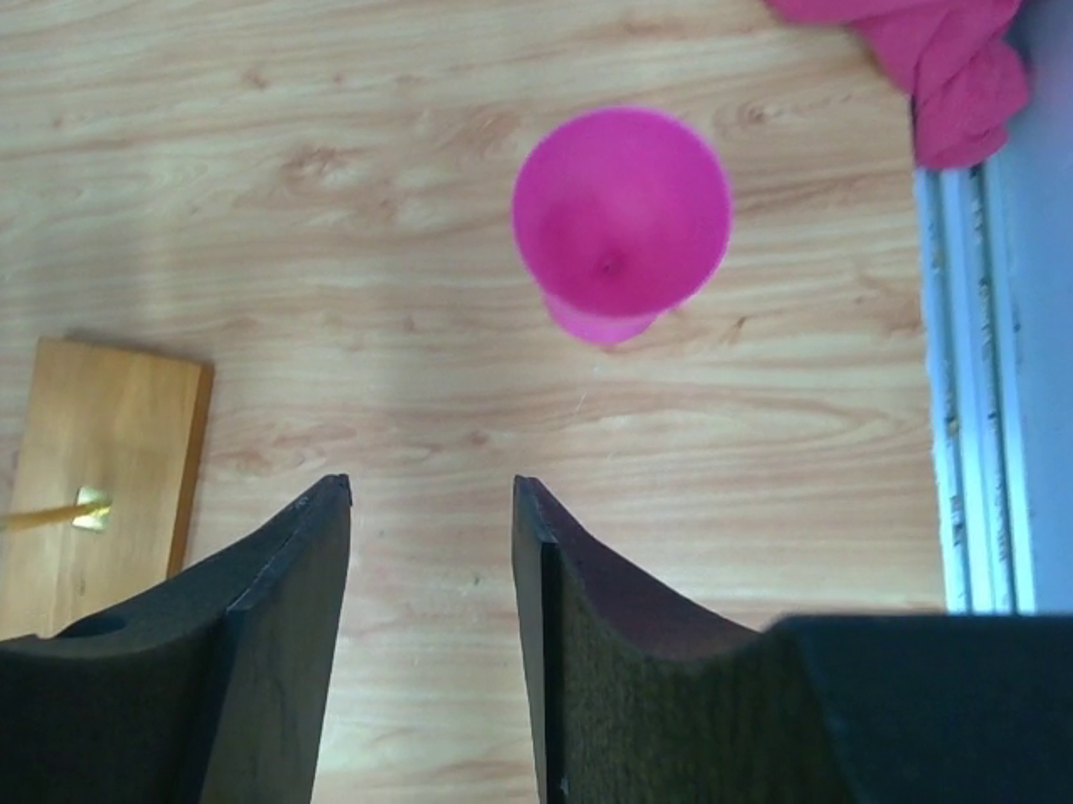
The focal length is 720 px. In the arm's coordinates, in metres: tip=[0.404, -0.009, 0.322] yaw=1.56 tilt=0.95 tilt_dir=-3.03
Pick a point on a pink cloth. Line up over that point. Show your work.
Pink cloth: pixel (946, 57)
Going straight down, the gripper lands at: (529, 465)
Gap right in the picture ≈ 0.228 m
Gap up in the picture ≈ 0.221 m
Picture right, in the arm's axes = (cos(yaw), sin(yaw)) = (cos(1.56), sin(1.56)) = (0.011, 1.000)
Picture up, in the arm's axes = (-sin(yaw), cos(yaw)) = (-1.000, 0.011)
Move = gap right · picture right + gap up · picture up = 0.228 · (0.011, 1.000) + 0.221 · (-1.000, 0.011) = (-0.218, 0.230) m
Target = tip + move = (0.404, -0.009) + (-0.218, 0.230) = (0.186, 0.221) m
Distance to move = √((-0.218)² + 0.230²) = 0.317 m
Already lined up (within 0.02 m)? 0.317 ≥ 0.02, so no
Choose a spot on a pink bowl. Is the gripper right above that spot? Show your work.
Pink bowl: pixel (619, 188)
Going straight down, the gripper lands at: (529, 465)
Gap right in the picture ≈ 0.050 m
Gap up in the picture ≈ 0.132 m
Picture right, in the arm's axes = (cos(yaw), sin(yaw)) = (cos(1.56), sin(1.56)) = (0.011, 1.000)
Picture up, in the arm's axes = (-sin(yaw), cos(yaw)) = (-1.000, 0.011)
Move = gap right · picture right + gap up · picture up = 0.050 · (0.011, 1.000) + 0.132 · (-1.000, 0.011) = (-0.131, 0.051) m
Target = tip + move = (0.404, -0.009) + (-0.131, 0.051) = (0.273, 0.042) m
Distance to move = √((-0.131)² + 0.051²) = 0.141 m
Lined up (within 0.02 m)? 0.141 ≥ 0.02, so no
